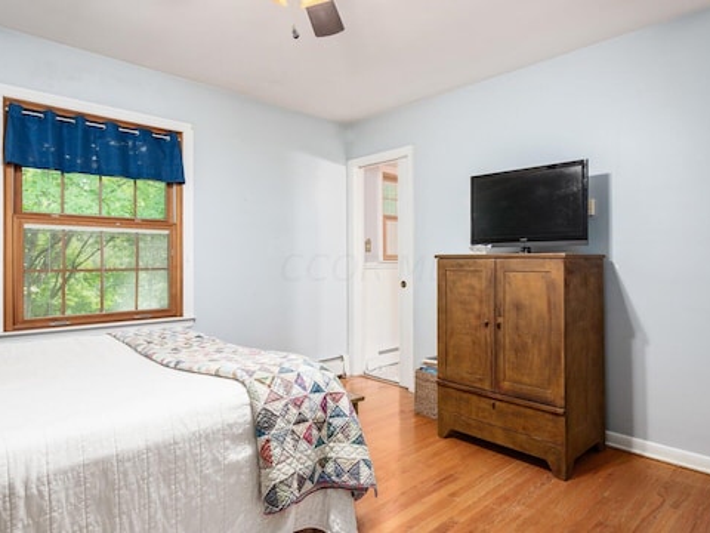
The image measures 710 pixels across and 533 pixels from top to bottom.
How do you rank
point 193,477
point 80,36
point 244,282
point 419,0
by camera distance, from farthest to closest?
1. point 244,282
2. point 80,36
3. point 419,0
4. point 193,477

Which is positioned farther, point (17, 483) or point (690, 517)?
point (690, 517)

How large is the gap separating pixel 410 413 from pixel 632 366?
157cm

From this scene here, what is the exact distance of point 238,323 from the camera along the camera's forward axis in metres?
3.89

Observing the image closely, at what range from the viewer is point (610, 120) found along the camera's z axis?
279 cm

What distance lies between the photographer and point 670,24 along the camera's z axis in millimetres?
2547

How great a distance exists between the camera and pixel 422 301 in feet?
12.9

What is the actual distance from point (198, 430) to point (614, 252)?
101 inches

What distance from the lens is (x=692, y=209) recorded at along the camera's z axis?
8.17ft

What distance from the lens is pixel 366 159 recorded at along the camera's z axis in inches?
176

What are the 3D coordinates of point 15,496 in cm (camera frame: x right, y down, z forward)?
(-86, 59, 121)

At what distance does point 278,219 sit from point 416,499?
267 cm

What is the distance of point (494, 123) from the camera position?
3.41 m

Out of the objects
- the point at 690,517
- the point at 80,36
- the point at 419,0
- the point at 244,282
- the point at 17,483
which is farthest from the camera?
the point at 244,282

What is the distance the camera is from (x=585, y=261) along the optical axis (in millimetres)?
2611

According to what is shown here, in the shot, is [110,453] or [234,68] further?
[234,68]

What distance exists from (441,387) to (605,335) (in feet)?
3.59

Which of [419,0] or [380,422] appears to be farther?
[380,422]

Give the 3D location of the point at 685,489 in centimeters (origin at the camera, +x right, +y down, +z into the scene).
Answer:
(168, 113, 226)

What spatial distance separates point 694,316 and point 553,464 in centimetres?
114

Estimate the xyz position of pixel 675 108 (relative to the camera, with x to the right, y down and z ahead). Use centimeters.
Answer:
(182, -89, 253)

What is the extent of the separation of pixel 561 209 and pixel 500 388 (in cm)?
115

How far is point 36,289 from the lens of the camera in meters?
3.05
